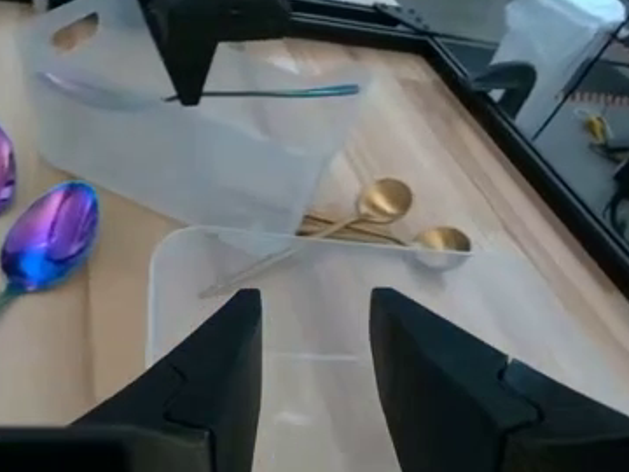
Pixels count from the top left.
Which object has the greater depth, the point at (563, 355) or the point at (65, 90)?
the point at (563, 355)

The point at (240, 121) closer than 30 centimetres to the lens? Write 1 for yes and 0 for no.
0

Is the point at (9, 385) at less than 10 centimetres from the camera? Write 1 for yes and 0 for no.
0

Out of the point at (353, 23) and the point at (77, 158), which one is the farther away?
the point at (353, 23)

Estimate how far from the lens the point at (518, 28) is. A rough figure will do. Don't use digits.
two hundred eighteen centimetres

